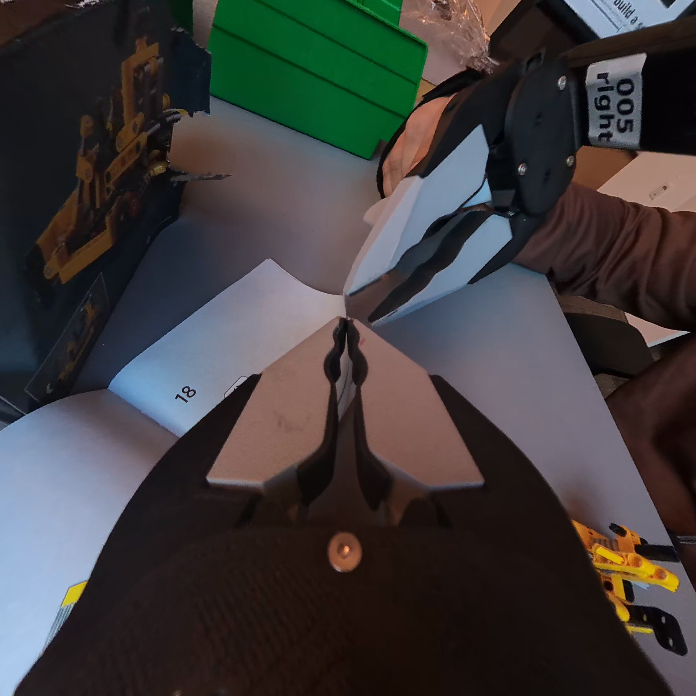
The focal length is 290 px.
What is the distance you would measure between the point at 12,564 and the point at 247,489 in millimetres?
87

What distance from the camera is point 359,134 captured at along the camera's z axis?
289mm

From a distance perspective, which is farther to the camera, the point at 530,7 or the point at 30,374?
the point at 530,7

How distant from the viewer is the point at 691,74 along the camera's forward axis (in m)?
0.111

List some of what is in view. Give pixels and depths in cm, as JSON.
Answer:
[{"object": "table", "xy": [271, 195], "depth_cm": 23.6}, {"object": "booklet", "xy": [226, 331], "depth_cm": 16.7}, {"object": "half-built yellow model", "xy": [625, 572], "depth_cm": 16.4}]

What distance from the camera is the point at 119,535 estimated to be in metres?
0.056

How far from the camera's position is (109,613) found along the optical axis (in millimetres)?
46

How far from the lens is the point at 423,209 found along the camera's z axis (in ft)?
0.467

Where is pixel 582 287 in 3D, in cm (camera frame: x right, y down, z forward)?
(28.1, -7.3, 35.0)

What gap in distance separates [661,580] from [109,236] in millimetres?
313

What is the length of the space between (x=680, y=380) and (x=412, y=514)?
1.363ft

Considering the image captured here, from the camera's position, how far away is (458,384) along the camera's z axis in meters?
0.216

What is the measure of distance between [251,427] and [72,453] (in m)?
0.077

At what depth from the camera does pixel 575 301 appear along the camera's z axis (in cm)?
49.3

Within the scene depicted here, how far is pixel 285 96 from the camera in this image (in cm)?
26.3

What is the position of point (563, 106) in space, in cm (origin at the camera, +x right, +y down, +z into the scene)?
(11.3, -12.7, 15.3)

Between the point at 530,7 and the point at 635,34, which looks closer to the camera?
the point at 635,34

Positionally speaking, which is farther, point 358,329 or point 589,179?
point 589,179
